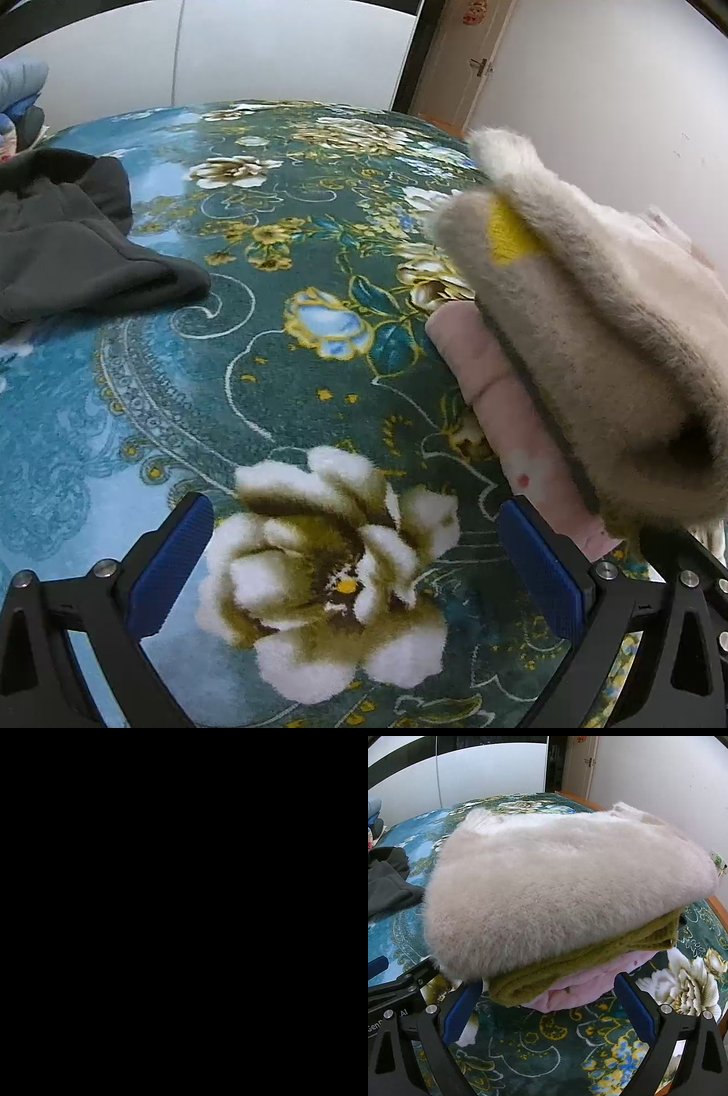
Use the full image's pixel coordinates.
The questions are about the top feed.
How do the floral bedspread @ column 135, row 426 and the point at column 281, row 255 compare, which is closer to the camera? the floral bedspread @ column 135, row 426
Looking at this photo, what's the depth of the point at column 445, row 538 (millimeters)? approx. 194 mm
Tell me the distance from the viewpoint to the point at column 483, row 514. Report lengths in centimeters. approx. 20.9 cm
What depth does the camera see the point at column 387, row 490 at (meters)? approx. 0.208 m
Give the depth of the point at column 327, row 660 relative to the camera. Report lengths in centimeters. approx. 13.4 cm
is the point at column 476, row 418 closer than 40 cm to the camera yes
